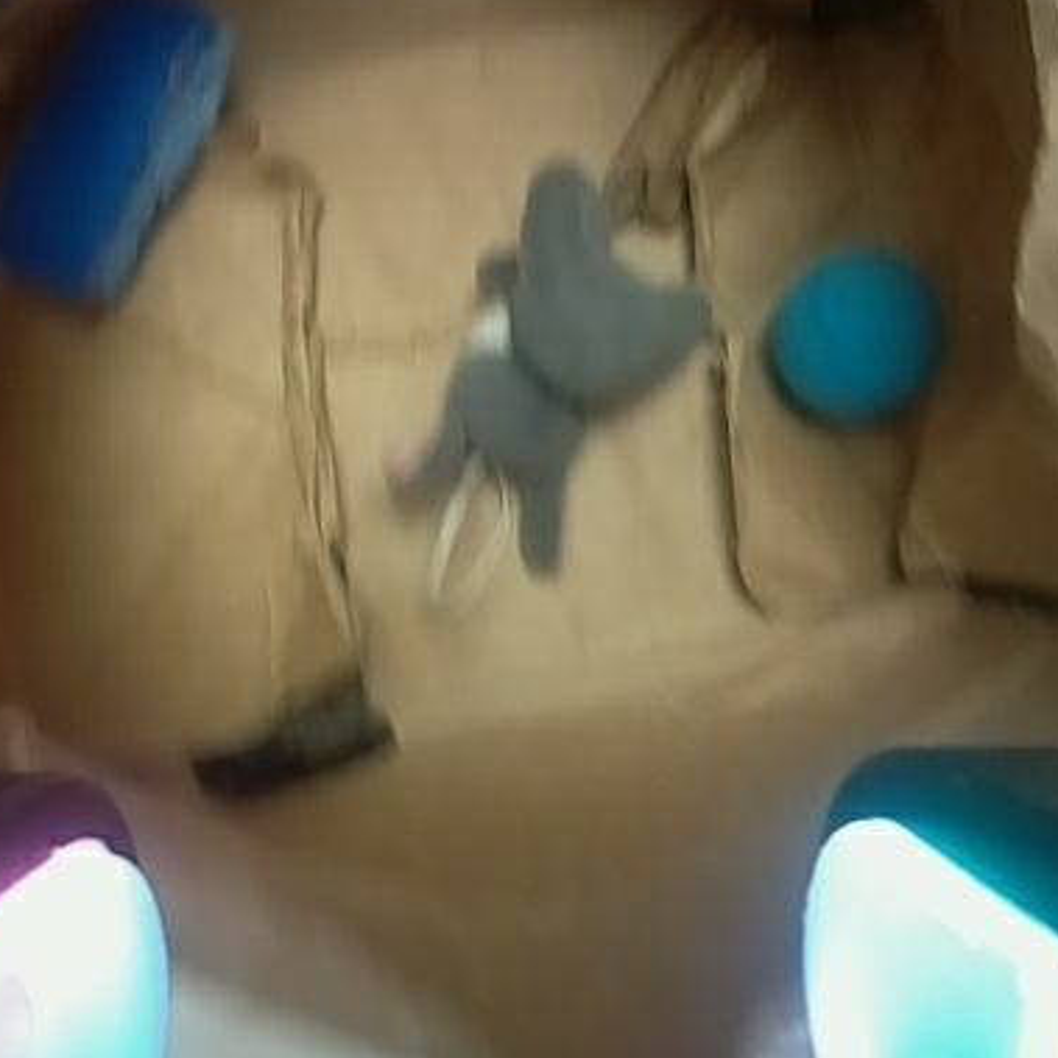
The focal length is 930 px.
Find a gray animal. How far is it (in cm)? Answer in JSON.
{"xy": [556, 364], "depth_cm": 20.4}
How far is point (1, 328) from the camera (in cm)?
22.8
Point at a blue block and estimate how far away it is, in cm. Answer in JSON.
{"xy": [107, 140], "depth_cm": 20.1}
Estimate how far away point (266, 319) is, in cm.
23.3
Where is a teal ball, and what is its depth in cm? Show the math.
Location: (855, 333)
Opposite edges: (854, 252), (854, 425)
Apparent size = 425 − 252 = 173 px
True size ≈ 4.2 cm
Distance from the camera = focal length × true size / apparent size = 930 × 4.2 / 173 = 22.6 cm
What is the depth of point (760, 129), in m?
0.233
